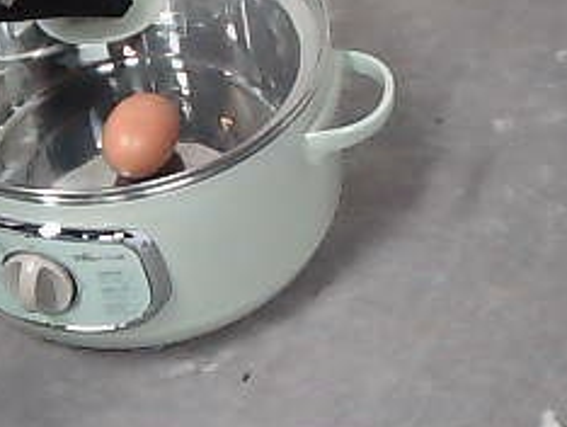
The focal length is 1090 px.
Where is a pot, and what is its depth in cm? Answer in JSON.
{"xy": [86, 255], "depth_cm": 53.2}
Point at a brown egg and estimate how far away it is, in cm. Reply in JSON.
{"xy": [144, 122], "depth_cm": 63.2}
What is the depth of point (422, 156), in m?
0.700
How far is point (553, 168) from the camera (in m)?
0.679
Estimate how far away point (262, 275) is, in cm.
58.5
